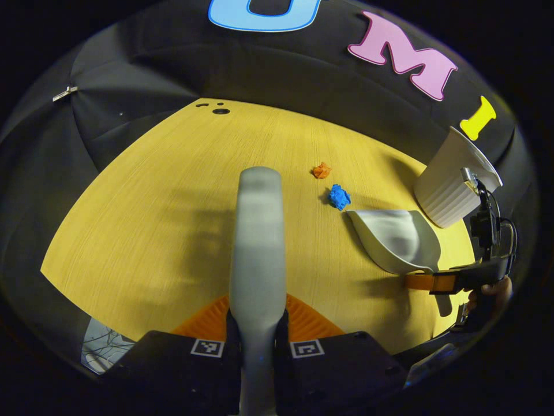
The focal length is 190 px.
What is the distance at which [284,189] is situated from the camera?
12.94 inches

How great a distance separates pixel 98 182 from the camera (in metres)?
0.236

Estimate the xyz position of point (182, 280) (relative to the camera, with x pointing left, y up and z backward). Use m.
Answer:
(0.115, -0.103, -0.190)

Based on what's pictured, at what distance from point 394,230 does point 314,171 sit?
0.709 ft

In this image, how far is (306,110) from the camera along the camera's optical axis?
0.538m

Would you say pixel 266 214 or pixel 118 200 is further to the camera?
pixel 118 200

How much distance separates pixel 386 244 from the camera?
0.297 meters

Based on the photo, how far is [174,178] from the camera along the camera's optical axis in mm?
287

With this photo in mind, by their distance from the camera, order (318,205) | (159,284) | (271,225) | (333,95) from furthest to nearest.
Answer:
(333,95)
(318,205)
(159,284)
(271,225)

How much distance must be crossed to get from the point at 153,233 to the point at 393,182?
0.565 m

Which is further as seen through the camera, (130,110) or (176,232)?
(130,110)

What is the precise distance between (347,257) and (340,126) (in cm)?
53.1

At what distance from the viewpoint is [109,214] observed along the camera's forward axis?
0.688ft

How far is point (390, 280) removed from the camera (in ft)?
0.828

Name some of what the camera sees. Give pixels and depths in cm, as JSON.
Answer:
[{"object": "small broom", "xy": [259, 231], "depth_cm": 12.4}]

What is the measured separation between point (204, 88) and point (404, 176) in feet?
2.433

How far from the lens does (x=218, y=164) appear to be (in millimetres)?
329

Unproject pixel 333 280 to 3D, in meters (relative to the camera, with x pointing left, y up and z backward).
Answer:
(-0.085, -0.117, -0.240)
